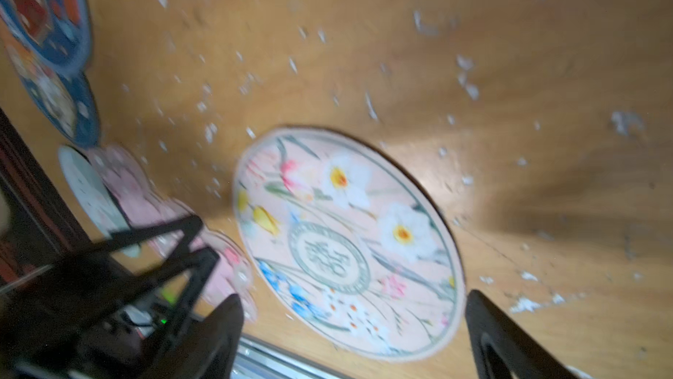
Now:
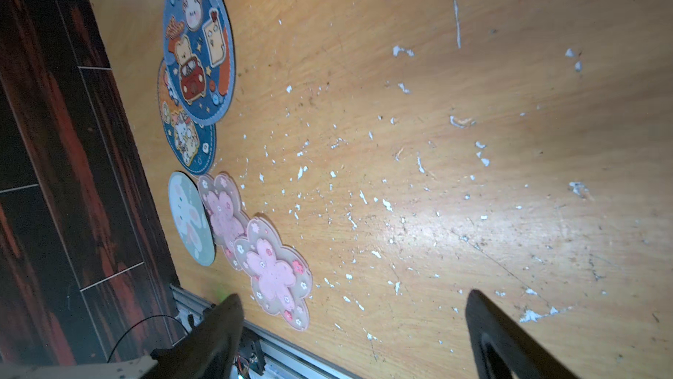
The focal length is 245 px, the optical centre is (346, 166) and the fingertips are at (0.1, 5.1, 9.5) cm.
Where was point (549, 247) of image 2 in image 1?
[563, 218]
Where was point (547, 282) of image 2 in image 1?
[554, 264]
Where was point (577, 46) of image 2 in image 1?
out of view
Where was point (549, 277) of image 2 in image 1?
[558, 259]
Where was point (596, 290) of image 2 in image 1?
[626, 273]
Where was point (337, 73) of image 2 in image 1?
out of view
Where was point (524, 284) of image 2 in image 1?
[520, 267]
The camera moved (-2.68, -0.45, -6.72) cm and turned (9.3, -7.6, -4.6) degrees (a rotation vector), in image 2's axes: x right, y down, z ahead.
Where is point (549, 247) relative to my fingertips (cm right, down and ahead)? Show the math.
Match in image 1: (563, 218)
Lens distortion: small
Corrected for the turn = (563, 218) rotated by (-9.3, 7.6, 4.6) degrees = (638, 296)
Disparity in x = 638 - 549 = 89 px
Pixels from centre = 638 - 346 = 292 px
Depth = (focal length × move right - pixels from centre × move ahead) / disparity = (245 × (-2.68) - 292 × (-6.72)) / 89 = (-656.6 - (-1962.24)) / 89 = 1305.64 / 89 = 14.7 cm
Right of the camera ≈ 12.2 cm
Down from the camera ≈ 4.5 cm
Offset = (right, down, depth) - fingertips = (12.2, 4.5, 14.7) - (0.1, 5.1, 9.5) = (12.1, -0.6, 5.2) cm
Between the fingers? no
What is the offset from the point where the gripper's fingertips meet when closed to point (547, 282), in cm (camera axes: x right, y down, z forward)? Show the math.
Match in image 1: (554, 264)
Lens distortion: small
Corrected for the turn = (554, 264) rotated by (-9.3, 7.6, 4.6) degrees = (631, 356)
Disparity in x = 631 - 547 = 84 px
Pixels from centre = 631 - 346 = 285 px
Depth = (focal length × move right - pixels from centre × move ahead) / disparity = (245 × (-2.68) - 285 × (-6.72)) / 84 = (-656.6 - (-1915.2)) / 84 = 1258.6 / 84 = 15.0 cm
Right of the camera ≈ 12.4 cm
Down from the camera ≈ 6.6 cm
Offset = (right, down, depth) - fingertips = (12.4, 6.6, 15.0) - (0.1, 5.1, 9.5) = (12.3, 1.5, 5.5) cm
Between the fingers? no
